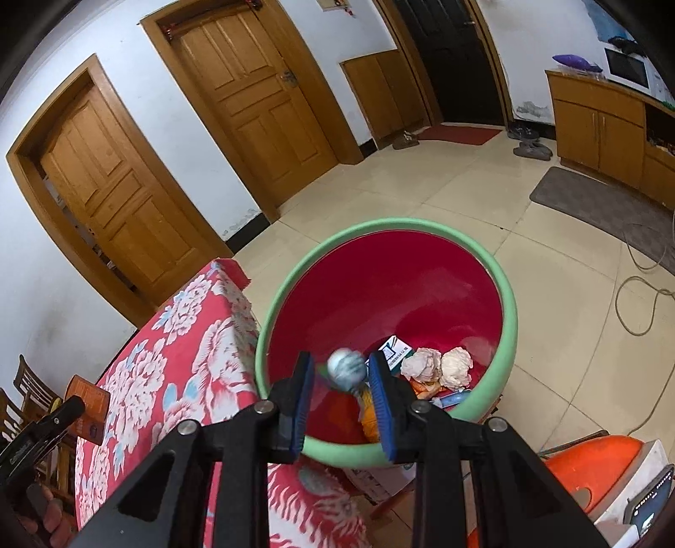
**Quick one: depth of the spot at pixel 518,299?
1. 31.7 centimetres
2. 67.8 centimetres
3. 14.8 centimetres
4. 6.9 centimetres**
2

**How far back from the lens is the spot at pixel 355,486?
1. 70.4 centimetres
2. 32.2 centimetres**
2

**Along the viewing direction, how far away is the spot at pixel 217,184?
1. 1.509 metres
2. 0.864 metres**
1

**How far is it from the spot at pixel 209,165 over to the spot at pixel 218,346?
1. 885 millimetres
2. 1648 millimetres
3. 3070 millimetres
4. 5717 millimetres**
2

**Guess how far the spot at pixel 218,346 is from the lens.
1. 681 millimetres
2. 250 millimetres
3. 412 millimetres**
2

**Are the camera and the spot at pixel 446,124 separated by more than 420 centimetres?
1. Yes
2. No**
2

